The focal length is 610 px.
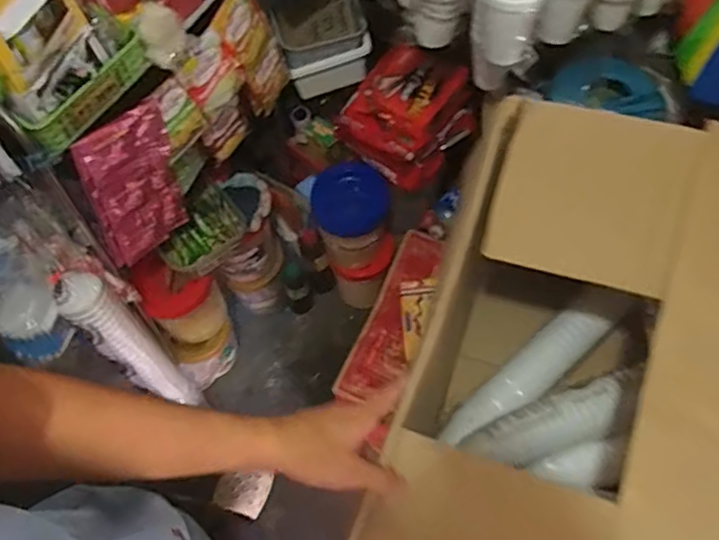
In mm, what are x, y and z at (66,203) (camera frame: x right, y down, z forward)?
(-473, -107, 981)

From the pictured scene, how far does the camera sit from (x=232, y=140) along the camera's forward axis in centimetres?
109.4

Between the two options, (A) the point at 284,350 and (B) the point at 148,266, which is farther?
(A) the point at 284,350

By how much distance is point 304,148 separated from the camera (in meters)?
1.296

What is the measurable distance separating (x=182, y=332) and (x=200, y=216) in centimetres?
27.3

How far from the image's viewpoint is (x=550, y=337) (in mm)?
972

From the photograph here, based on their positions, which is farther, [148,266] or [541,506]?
[148,266]

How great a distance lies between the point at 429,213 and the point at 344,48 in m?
0.382

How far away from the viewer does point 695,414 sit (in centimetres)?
56.5

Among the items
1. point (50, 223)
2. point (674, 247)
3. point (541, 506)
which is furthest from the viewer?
point (50, 223)

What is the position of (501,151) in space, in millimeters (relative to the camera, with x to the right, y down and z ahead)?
(166, -139, 713)

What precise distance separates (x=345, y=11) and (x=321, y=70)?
0.123 m

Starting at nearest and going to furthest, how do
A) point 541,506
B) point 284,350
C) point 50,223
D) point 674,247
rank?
point 541,506 < point 674,247 < point 50,223 < point 284,350

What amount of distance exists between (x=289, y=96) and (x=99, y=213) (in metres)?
0.459

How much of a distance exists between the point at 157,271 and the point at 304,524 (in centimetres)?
65.1

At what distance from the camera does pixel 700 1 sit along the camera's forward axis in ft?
3.206

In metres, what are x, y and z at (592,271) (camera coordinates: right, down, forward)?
(0.245, 0.002, 0.640)

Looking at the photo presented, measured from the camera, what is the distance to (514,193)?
68.2cm

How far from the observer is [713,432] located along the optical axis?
1.824 feet

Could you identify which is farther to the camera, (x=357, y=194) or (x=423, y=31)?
(x=357, y=194)

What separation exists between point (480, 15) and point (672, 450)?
59.2 cm

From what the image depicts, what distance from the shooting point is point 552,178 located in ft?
2.222

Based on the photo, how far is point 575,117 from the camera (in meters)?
0.693
